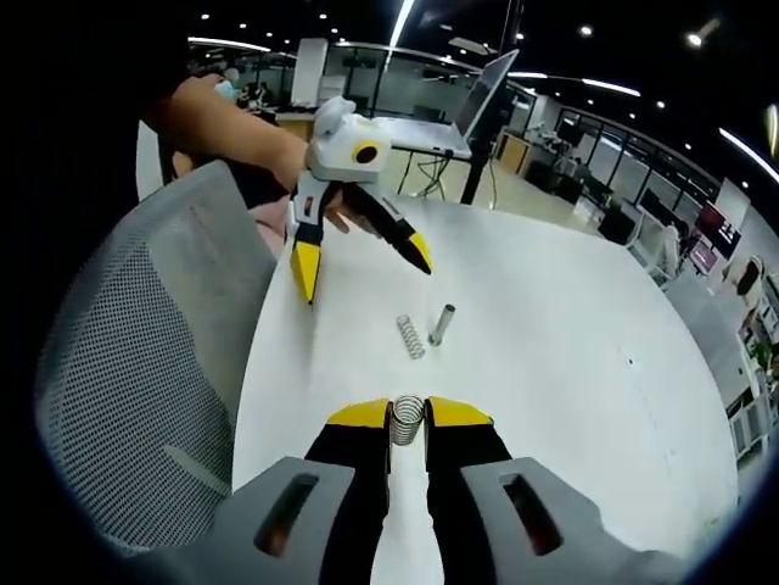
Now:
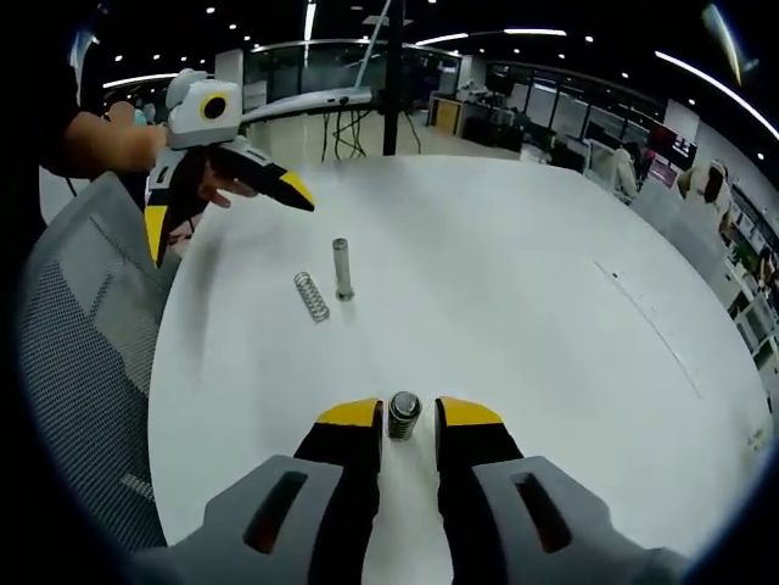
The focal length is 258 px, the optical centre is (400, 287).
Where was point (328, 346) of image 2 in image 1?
[421, 381]
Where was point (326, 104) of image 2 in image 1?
[431, 150]
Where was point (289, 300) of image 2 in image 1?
[391, 335]
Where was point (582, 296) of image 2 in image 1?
[599, 376]
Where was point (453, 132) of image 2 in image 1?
[516, 171]
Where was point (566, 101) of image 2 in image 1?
[628, 161]
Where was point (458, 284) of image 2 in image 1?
[515, 350]
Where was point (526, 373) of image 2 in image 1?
[547, 426]
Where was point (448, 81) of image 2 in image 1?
[520, 117]
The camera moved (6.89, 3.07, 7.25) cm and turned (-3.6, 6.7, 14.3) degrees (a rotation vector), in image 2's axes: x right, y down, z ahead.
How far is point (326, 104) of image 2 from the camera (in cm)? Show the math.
In image 1: (431, 150)
Lens distortion: too large to triangulate
Estimated depth ≈ 35.7 cm
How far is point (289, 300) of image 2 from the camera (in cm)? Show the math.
In image 1: (391, 335)
Lens distortion: too large to triangulate
Estimated depth ≈ 22.1 cm
